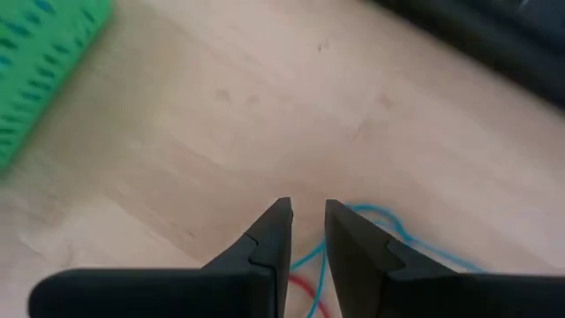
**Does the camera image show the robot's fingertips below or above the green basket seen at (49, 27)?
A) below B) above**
A

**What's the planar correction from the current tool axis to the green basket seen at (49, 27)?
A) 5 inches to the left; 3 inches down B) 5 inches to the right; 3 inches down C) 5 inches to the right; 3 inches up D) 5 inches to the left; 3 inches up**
D

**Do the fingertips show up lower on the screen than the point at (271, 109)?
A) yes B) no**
A

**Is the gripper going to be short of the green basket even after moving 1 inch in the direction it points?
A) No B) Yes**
B

